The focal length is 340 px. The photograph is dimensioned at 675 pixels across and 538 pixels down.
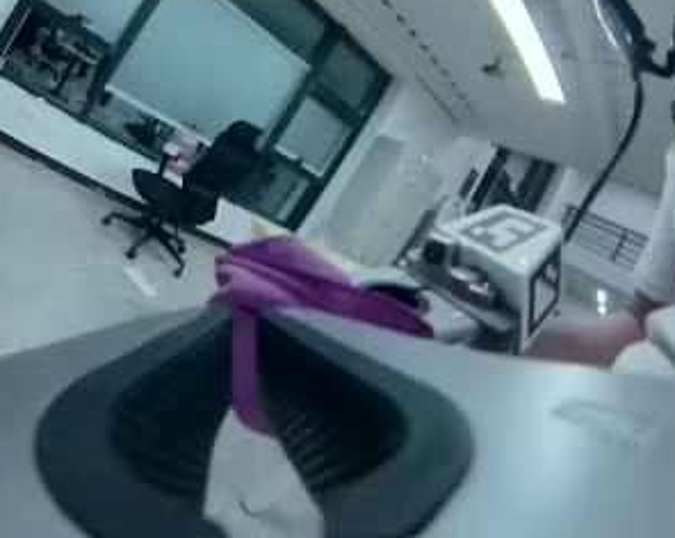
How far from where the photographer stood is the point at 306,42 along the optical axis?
272.0 centimetres

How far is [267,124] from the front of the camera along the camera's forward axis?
293.5cm

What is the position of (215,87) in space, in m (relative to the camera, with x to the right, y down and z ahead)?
(-0.978, -1.484, 2.459)

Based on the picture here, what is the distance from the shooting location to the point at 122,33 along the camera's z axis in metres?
1.789

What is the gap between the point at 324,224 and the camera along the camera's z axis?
11.984 feet

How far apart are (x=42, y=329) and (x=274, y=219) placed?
267.6 centimetres

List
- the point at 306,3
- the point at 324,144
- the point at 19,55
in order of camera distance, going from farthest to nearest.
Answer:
1. the point at 324,144
2. the point at 306,3
3. the point at 19,55

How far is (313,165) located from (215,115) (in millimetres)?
1217

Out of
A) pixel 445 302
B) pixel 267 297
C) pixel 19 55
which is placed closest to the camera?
pixel 267 297

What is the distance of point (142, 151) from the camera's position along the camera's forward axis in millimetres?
2395

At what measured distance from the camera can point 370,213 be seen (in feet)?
11.042

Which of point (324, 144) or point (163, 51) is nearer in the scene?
point (163, 51)

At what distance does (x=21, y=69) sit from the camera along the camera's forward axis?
1492mm

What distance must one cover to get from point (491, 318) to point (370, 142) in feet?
11.661

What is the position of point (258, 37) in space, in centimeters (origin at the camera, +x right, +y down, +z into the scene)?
(-59.2, -194.3, 242.7)

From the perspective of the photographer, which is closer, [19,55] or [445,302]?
[445,302]

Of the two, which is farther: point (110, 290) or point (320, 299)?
point (110, 290)

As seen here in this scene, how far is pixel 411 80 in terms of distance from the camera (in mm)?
3367

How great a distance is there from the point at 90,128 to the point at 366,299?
9.112ft

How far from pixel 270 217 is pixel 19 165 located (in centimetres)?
238.9

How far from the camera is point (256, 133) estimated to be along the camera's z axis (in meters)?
2.152

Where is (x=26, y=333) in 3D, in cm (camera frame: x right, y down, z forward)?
(-109.8, 33.7, 99.9)

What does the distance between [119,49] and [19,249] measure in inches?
67.36
